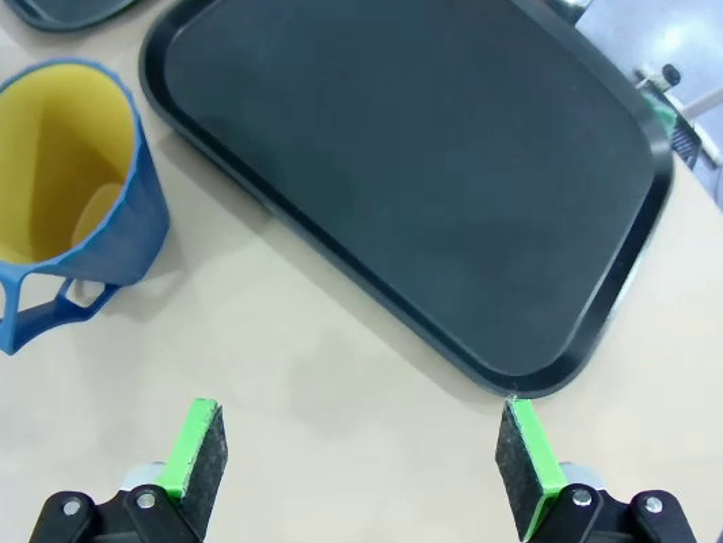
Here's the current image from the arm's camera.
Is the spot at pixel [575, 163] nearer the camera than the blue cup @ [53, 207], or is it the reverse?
The blue cup @ [53, 207].
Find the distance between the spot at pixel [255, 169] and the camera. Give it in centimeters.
27.1 cm.
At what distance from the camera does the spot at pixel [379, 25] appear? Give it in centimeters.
30.1 cm.
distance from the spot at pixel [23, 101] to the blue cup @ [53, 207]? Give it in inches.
2.9 in.
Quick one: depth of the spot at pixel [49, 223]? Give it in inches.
8.3 in.
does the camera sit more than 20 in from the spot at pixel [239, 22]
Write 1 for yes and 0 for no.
0
